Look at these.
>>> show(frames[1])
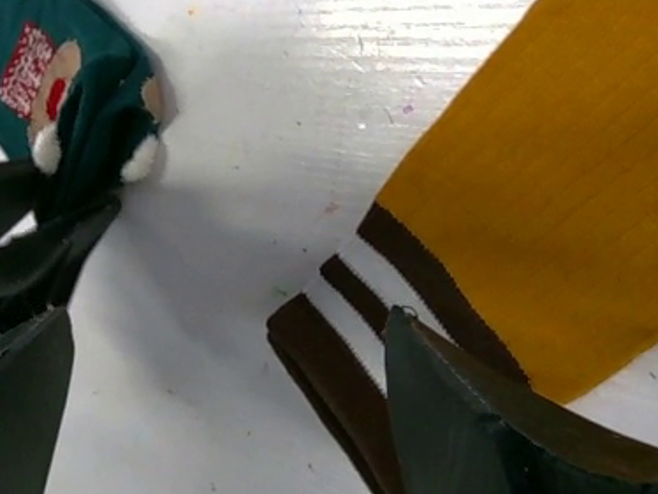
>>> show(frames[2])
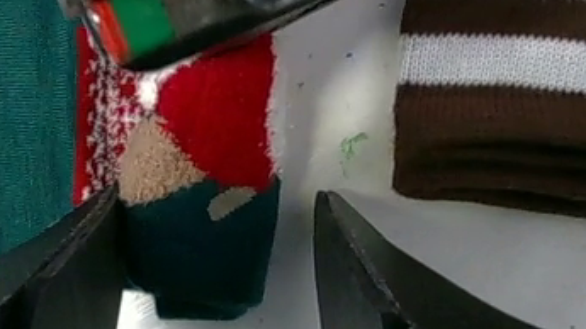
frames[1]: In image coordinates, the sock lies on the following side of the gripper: right.
